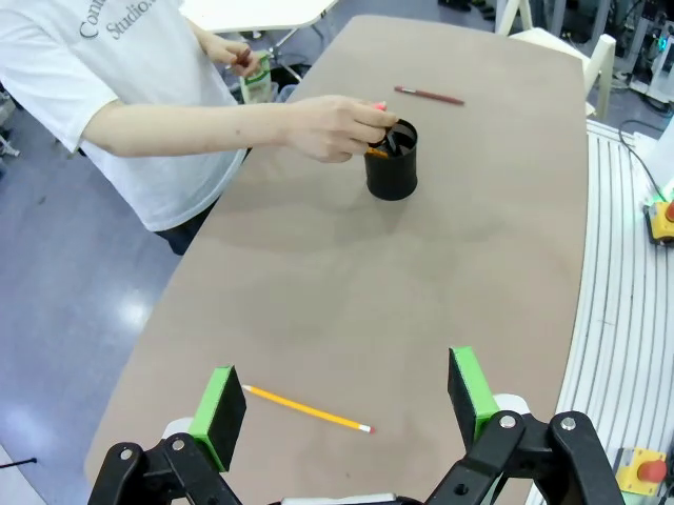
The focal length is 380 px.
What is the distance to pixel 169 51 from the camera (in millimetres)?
574

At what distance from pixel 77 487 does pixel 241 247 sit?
1.75 metres

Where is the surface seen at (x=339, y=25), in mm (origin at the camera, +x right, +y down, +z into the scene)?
(4, -1807, 2580)

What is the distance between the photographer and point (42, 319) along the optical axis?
1778 mm

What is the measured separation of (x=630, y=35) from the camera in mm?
1841

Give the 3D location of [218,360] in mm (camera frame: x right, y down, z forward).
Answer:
(-172, 145, 516)

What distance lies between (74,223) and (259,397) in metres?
2.31

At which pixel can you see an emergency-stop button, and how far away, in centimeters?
(663, 218), 57.0 centimeters

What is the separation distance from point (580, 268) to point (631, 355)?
234 mm

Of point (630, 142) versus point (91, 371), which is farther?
point (91, 371)

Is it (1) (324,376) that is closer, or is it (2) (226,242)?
(1) (324,376)

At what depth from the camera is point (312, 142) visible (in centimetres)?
46.0

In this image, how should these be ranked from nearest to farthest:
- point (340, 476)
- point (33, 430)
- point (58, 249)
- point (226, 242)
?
point (340, 476)
point (226, 242)
point (33, 430)
point (58, 249)

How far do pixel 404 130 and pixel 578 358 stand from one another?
18.74 inches

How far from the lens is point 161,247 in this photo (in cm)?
182.9

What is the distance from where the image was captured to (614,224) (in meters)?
0.65

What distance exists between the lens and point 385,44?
0.80m

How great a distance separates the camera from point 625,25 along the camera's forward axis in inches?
71.68
